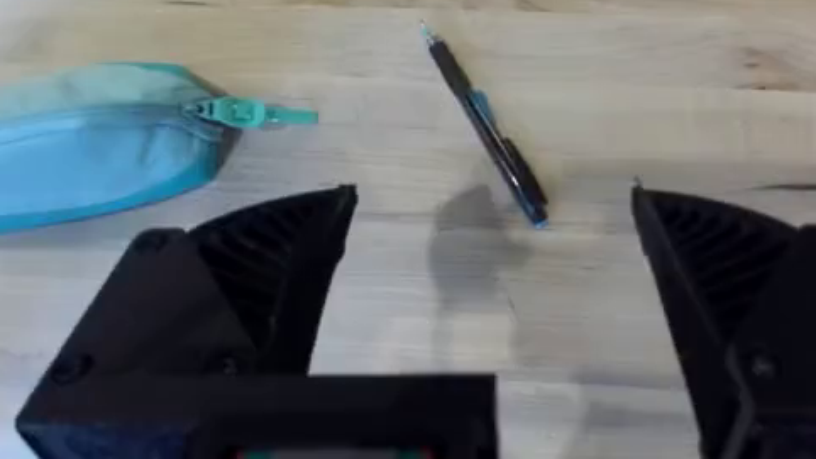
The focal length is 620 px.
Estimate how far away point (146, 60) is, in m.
0.405
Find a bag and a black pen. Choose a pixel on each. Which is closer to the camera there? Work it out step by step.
Bag: at (87, 143), depth ≈ 31.7 cm
Black pen: at (501, 148), depth ≈ 37.9 cm
Compare the depths: 31.7 < 37.9
Answer: bag
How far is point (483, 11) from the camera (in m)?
0.394
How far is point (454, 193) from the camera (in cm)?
38.3
